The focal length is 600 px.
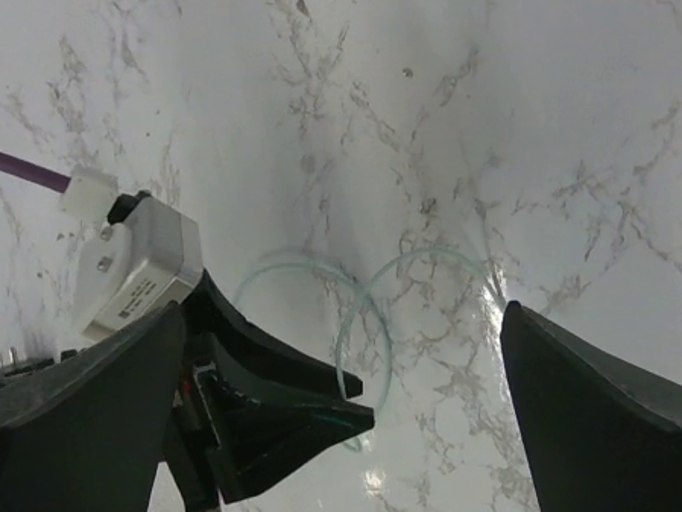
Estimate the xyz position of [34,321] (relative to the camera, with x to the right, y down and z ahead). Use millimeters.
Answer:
(-334, 71, 650)

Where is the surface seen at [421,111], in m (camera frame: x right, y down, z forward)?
(0.050, -0.089, 0.363)

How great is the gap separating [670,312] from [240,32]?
33.7 centimetres

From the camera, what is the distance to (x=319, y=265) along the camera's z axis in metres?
0.424

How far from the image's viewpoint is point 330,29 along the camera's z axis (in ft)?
1.279

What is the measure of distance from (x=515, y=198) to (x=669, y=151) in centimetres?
8.2

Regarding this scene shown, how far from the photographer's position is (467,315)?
1.205 ft

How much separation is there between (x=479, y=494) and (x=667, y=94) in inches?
10.28

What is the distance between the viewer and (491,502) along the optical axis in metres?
0.378

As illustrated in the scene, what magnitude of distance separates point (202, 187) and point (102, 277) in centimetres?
25.9

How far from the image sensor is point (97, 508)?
10.1cm

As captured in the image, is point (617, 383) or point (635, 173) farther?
point (635, 173)

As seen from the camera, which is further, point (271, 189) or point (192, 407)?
point (271, 189)

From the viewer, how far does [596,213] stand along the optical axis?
31.6 cm

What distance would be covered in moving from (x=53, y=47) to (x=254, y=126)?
264 millimetres

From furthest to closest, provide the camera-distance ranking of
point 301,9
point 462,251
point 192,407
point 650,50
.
point 301,9, point 462,251, point 650,50, point 192,407

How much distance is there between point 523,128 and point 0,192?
57.3cm

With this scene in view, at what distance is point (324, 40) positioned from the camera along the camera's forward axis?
15.49 inches

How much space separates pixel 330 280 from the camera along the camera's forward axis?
1.381ft

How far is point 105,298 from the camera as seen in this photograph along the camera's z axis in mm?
223

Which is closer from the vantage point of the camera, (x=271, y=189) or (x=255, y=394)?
(x=255, y=394)

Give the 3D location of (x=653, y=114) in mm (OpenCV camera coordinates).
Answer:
(158, -71, 294)

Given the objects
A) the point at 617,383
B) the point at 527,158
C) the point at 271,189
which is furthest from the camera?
the point at 271,189
